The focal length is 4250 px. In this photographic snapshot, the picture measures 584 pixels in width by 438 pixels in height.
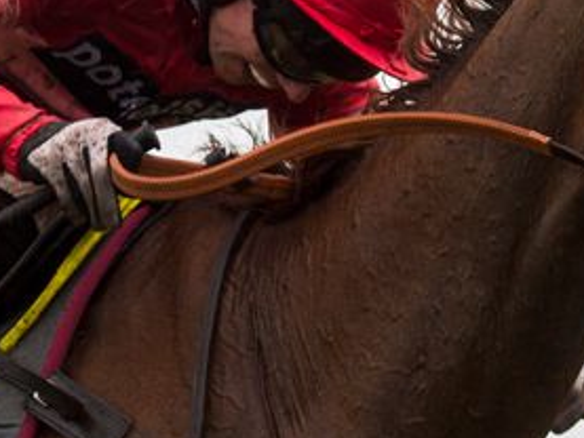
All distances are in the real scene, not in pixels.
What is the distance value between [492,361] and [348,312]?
1.27 feet

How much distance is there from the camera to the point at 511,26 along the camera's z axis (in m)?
8.13

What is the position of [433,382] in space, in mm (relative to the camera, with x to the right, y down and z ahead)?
(263, 305, 7920)

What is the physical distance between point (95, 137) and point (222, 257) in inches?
18.5

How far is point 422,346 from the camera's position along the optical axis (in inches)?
313

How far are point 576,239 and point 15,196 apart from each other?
4.90ft

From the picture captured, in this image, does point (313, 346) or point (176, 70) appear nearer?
point (313, 346)

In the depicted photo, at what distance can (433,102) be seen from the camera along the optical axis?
8363mm

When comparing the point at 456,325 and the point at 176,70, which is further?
the point at 176,70

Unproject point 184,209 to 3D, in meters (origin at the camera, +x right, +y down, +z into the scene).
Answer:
(-0.22, -0.02, 8.79)

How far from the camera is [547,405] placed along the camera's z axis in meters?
8.06

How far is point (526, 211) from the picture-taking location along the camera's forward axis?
7886 millimetres

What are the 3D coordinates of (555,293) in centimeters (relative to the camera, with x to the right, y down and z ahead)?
(49, 14, 786)

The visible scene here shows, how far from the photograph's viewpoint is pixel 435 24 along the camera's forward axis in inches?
334

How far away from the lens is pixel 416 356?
795 cm

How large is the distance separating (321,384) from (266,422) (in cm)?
13

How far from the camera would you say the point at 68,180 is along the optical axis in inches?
318

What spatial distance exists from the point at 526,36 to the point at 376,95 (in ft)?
2.71

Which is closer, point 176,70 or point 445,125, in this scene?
point 445,125

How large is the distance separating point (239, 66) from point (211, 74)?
529mm

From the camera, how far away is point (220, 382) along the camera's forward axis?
26.8 feet
